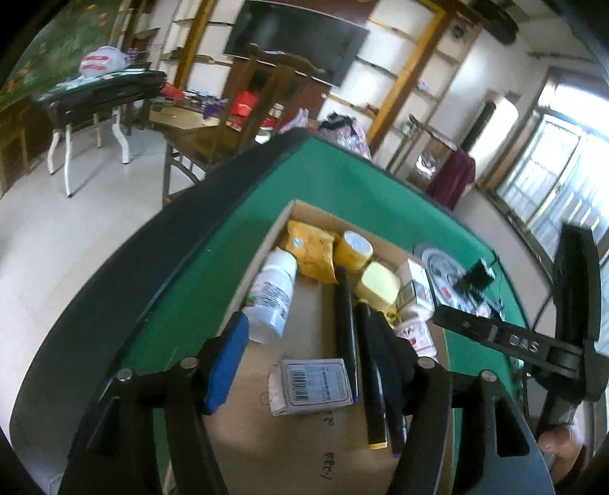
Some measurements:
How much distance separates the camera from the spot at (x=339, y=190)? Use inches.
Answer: 16.1
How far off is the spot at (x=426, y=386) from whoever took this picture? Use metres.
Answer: 0.061
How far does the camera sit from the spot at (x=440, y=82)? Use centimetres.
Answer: 134.4
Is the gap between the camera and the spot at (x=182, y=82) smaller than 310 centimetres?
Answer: yes
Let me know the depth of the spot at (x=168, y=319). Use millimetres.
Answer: 149
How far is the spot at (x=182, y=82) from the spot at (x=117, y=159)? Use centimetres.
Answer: 118.1
